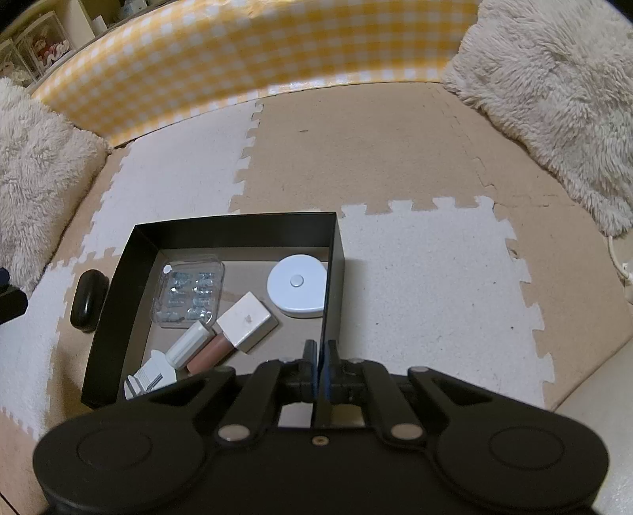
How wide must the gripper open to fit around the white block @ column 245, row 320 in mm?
41 mm

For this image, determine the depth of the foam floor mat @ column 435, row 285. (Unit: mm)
241 mm

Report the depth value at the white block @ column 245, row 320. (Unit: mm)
227 mm

